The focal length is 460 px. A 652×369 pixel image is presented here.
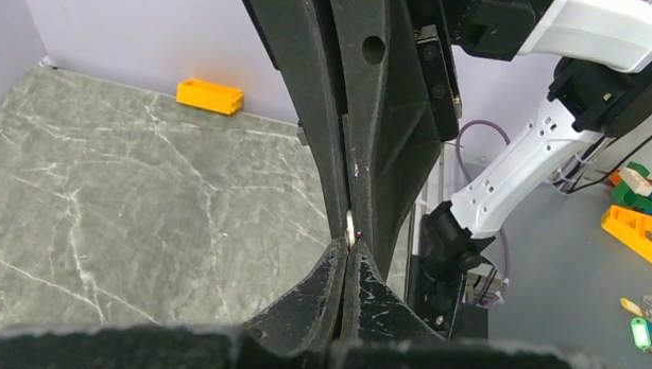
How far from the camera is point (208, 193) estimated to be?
0.747 m

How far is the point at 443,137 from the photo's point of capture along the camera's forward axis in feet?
0.661

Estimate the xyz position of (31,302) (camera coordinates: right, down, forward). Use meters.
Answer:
(-0.368, 0.149, 0.605)

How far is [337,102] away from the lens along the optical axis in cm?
16.3

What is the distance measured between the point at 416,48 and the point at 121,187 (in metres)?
0.658

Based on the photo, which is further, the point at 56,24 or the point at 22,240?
the point at 56,24

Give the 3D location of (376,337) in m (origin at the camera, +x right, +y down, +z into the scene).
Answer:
(0.008, 0.025, 0.074)

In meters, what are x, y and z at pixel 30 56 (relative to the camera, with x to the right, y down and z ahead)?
(-0.518, -0.225, 0.861)

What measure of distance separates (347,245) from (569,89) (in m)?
0.424

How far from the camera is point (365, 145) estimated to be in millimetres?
156

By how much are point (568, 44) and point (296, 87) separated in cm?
26.5

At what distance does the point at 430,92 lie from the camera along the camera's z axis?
0.621ft

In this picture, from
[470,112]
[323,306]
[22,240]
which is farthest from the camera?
[470,112]

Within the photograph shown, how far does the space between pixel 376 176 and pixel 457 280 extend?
565mm

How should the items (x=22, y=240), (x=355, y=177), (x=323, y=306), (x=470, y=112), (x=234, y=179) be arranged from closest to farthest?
(x=323, y=306), (x=355, y=177), (x=22, y=240), (x=234, y=179), (x=470, y=112)

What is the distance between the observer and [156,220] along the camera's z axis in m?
0.703

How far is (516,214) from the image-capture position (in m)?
0.805

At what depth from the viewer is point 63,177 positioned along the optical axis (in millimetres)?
728

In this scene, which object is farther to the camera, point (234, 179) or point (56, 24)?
point (56, 24)

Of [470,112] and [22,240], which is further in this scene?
[470,112]

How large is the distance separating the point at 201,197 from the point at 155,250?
11.0cm

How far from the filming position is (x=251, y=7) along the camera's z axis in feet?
0.553

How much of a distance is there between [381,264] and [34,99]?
0.854m
